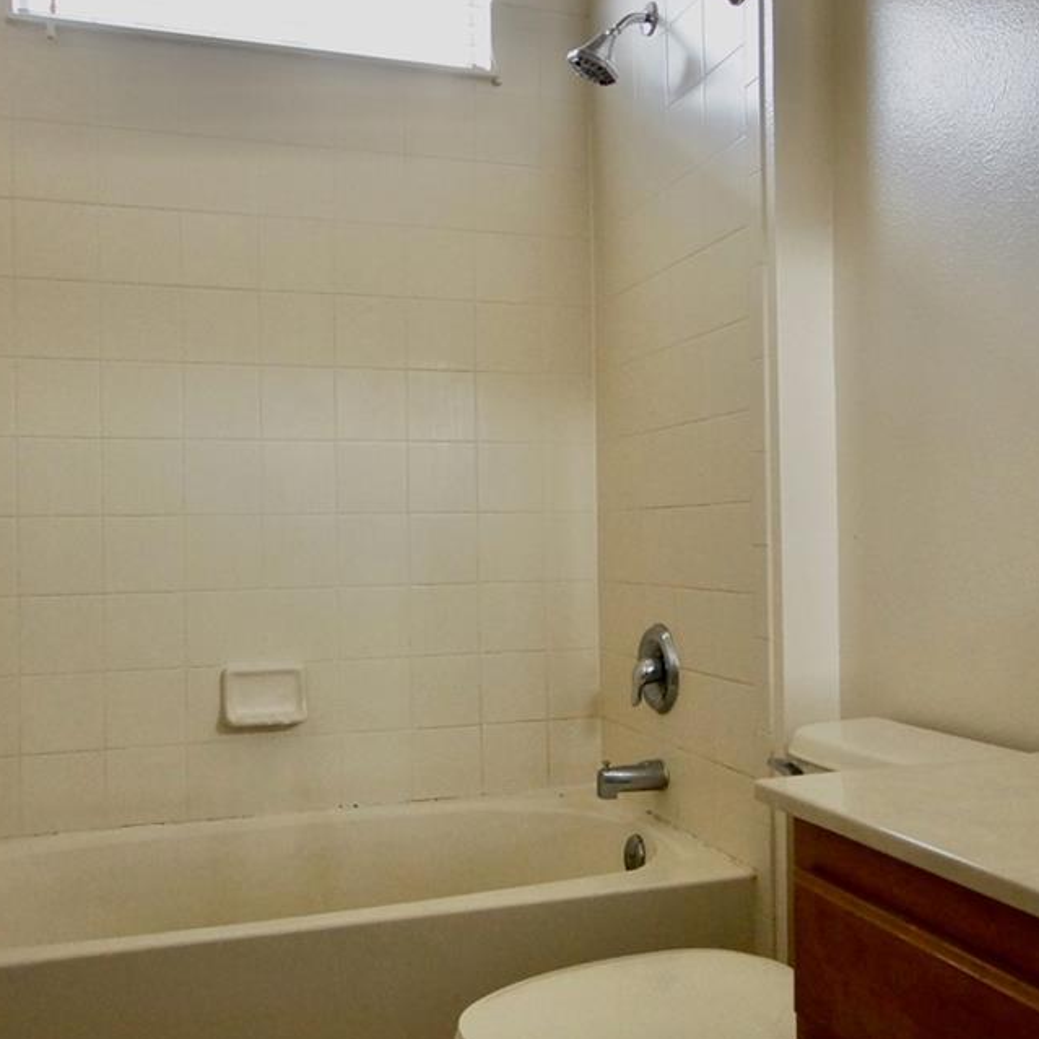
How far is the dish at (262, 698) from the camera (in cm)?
224.2
